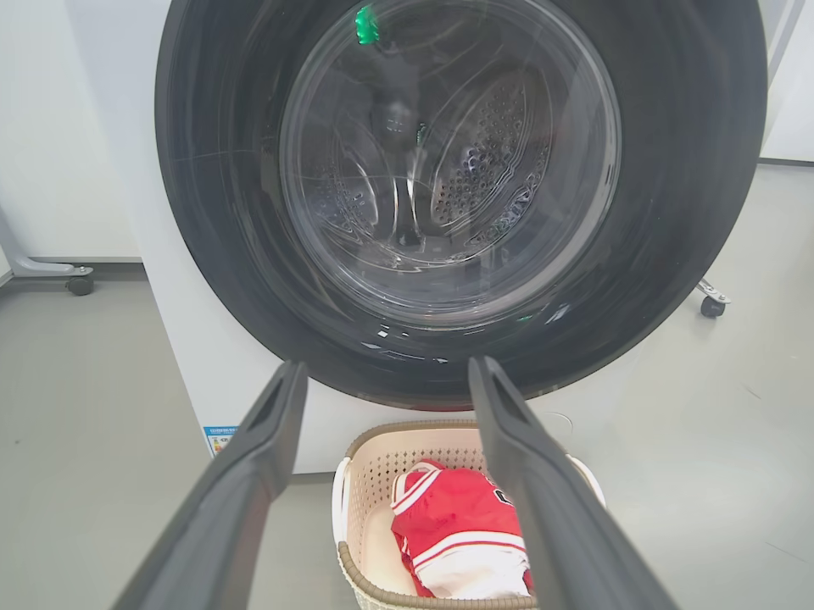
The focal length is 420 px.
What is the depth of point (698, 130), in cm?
29.9
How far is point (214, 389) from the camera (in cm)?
47.9
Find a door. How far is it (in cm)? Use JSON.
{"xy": [386, 365], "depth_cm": 42.7}
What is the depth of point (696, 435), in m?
0.701
